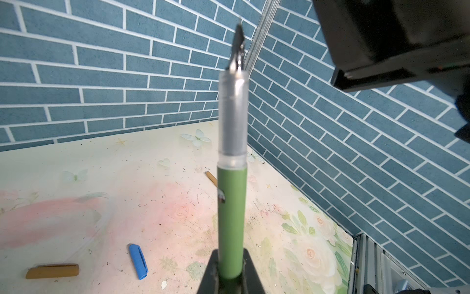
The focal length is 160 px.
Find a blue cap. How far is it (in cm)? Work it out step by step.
Pixel: (136, 253)
Edges: (133, 244), (144, 277)
Size in pixels = √((144 − 133)² + (277 − 244)²) = 35 px
Actual size ≈ 5.9 cm
Distance = focal length × actual size ÷ size in pixels = 160 × 5.9 ÷ 35 = 27.0 cm
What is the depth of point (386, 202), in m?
0.548
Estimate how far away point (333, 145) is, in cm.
60.2
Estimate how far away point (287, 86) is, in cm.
65.1
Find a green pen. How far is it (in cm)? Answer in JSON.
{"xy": [230, 249], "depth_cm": 7.0}
